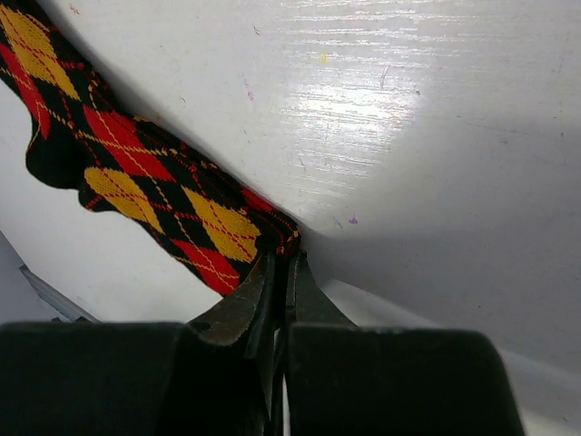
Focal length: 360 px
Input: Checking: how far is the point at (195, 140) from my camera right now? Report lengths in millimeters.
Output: It's 148 mm away.
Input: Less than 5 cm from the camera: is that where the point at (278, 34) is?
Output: No
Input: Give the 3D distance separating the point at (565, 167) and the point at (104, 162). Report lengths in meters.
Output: Looks like 0.186 m.
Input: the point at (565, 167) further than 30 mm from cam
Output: Yes
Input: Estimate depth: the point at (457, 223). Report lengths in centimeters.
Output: The depth is 10.1 cm.
